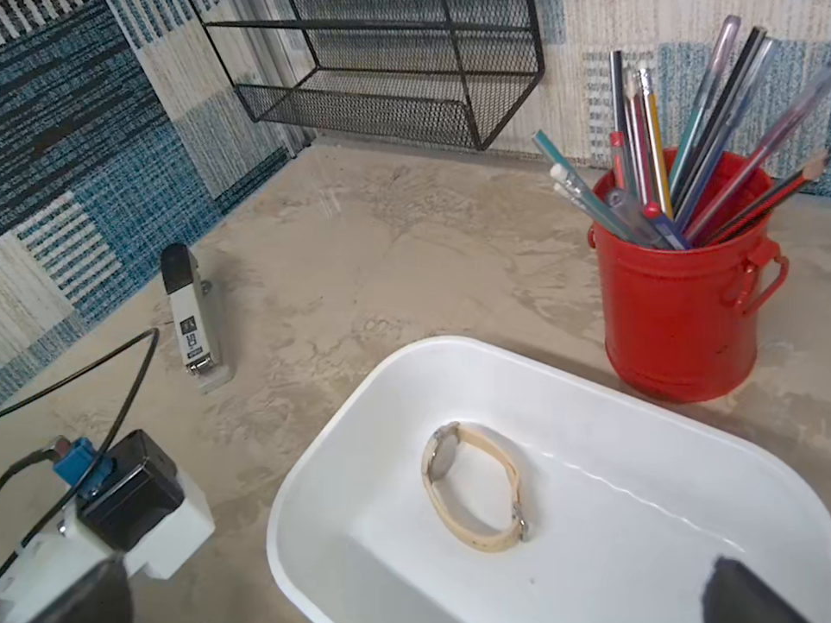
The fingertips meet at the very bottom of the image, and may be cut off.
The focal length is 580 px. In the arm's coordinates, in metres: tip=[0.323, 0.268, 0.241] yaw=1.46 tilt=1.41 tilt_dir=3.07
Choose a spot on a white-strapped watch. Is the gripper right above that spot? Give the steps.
White-strapped watch: at (455, 432)
Where the gripper would land: below the picture
Error right in the picture ≈ -0.036 m
Error up in the picture ≈ 0.205 m
Picture right, in the arm's axes = (cos(yaw), sin(yaw)) = (cos(1.46), sin(1.46)) = (0.111, 0.994)
Picture up, in the arm's axes = (-sin(yaw), cos(yaw)) = (-0.994, 0.111)
Move = error right * picture right + error up * picture up = -0.036 * (0.111, 0.994) + 0.205 * (-0.994, 0.111) = (-0.208, -0.013) m
Target = tip + move = (0.323, 0.268) + (-0.208, -0.013) = (0.115, 0.255) m
Distance to move = sqrt((-0.208)^2 + (-0.013)^2) = 0.208 m
Lined up (within 0.02 m)? 0.208 >= 0.02, so no
